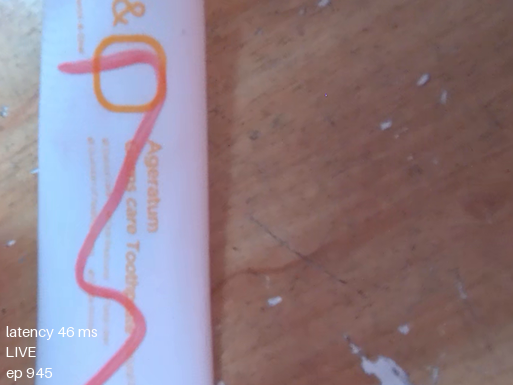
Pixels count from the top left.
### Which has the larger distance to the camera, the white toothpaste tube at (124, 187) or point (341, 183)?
point (341, 183)

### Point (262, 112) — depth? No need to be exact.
4 inches

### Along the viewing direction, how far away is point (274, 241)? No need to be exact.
4 inches

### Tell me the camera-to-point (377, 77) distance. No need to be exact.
4 inches

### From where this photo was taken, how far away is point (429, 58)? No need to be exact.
4 inches

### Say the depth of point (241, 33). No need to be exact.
4 inches

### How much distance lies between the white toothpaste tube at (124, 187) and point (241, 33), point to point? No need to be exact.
2 inches

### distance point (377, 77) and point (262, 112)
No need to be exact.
1 inch

